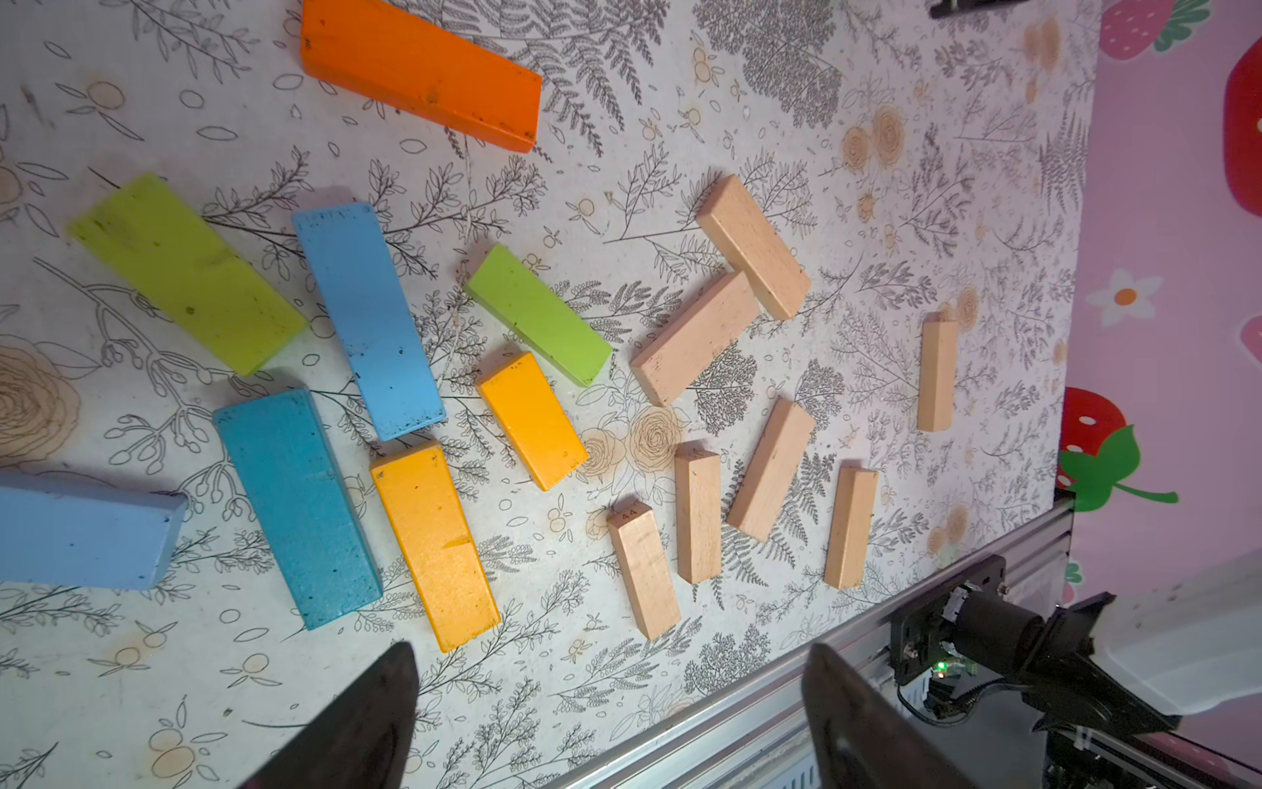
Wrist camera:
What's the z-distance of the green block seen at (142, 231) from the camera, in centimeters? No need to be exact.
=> Close to 15 centimeters.
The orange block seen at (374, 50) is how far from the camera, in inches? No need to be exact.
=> 7 inches from the camera.
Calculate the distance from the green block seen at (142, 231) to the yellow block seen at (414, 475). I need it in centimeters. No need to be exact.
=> ~12 centimeters
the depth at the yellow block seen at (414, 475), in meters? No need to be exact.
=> Around 0.19 meters.
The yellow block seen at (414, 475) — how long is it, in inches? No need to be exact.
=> 4 inches or so.
